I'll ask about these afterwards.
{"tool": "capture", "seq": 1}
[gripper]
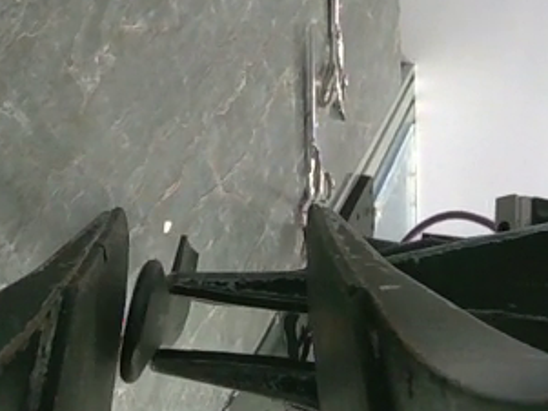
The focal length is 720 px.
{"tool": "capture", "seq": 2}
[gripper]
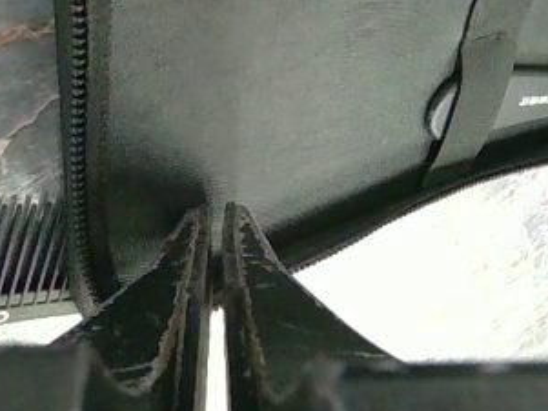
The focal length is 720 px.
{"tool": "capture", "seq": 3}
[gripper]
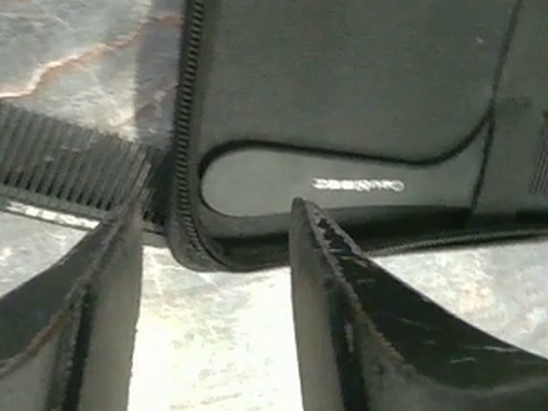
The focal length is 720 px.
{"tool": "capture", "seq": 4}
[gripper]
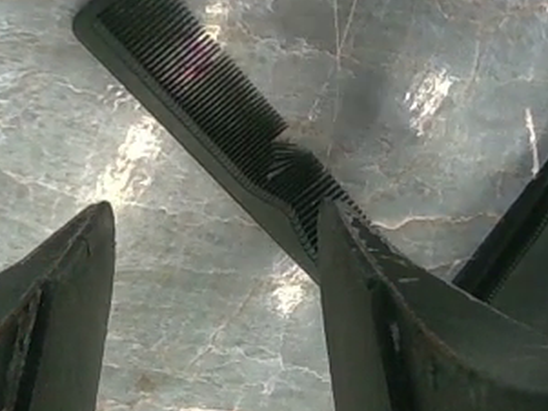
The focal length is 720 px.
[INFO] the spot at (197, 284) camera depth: 240 mm
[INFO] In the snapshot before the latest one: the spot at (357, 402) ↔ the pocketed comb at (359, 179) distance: 140 mm
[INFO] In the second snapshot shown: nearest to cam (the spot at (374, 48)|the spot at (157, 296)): The spot at (157, 296)
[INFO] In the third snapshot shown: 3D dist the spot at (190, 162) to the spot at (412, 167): 75 mm
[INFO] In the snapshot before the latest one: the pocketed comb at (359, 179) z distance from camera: 217 mm
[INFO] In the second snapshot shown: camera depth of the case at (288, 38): 136 mm
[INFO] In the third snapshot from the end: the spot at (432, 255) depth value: 247 mm
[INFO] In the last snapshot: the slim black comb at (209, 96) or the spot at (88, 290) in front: The spot at (88, 290)
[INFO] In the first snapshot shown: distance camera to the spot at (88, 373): 98 mm
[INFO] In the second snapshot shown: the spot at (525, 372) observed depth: 36 mm
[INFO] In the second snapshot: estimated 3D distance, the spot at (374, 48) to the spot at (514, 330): 230 mm
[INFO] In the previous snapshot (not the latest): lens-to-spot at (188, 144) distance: 183 mm
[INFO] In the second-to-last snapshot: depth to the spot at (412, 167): 224 mm
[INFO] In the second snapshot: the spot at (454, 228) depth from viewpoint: 245 mm
